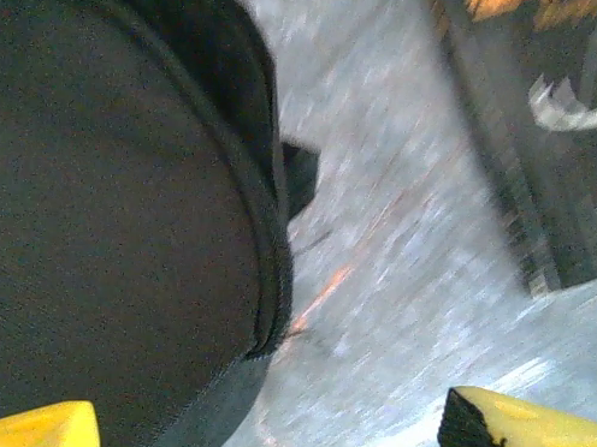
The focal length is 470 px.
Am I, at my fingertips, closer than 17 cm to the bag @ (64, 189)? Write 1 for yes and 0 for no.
1
